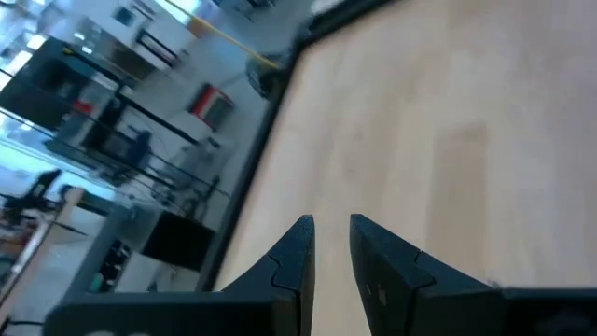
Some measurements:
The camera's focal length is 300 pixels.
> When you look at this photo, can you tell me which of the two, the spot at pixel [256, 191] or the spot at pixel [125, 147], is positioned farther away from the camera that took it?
The spot at pixel [125, 147].
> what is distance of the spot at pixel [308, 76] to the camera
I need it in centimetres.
56.5 cm.
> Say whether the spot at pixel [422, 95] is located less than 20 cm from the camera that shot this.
No.
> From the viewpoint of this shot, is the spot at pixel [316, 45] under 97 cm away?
Yes.
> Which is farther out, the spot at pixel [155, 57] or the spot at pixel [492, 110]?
The spot at pixel [155, 57].
